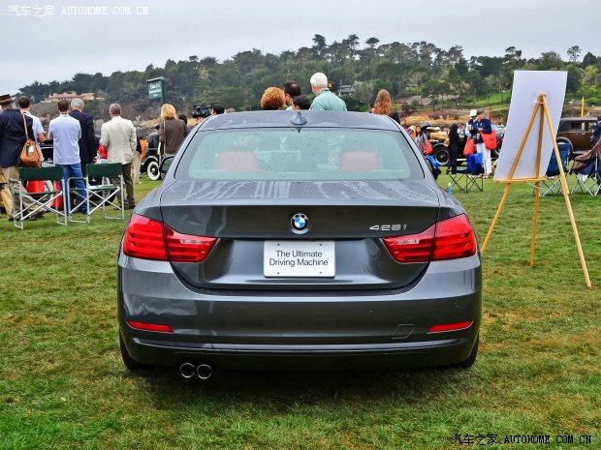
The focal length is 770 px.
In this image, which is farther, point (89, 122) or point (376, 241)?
point (89, 122)

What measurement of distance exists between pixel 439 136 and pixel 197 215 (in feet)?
127

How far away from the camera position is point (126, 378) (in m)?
4.10

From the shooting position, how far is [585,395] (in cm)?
374

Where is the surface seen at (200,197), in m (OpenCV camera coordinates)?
(-0.45, -0.12, 3.41)

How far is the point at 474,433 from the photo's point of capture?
3270 millimetres

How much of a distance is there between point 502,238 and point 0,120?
788cm

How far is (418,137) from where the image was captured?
64.2 feet

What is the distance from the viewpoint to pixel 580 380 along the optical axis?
3.97 meters

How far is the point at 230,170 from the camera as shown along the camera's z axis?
12.7ft

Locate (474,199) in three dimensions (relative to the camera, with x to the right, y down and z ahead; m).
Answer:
(3.46, -0.50, 15.23)

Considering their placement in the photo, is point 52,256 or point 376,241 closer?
point 376,241

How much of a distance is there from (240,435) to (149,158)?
23.5 meters

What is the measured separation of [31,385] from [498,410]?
2363mm

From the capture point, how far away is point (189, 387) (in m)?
3.94

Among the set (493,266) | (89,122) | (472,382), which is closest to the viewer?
(472,382)

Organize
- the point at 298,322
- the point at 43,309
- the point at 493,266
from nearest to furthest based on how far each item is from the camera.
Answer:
the point at 298,322
the point at 43,309
the point at 493,266

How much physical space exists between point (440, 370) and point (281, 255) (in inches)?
56.6

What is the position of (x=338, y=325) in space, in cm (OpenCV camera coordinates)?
(16, 43, 325)

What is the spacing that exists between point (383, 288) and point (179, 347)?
3.03ft

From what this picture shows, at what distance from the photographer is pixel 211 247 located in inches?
130

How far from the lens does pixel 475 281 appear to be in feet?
11.3

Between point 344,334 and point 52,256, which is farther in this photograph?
point 52,256
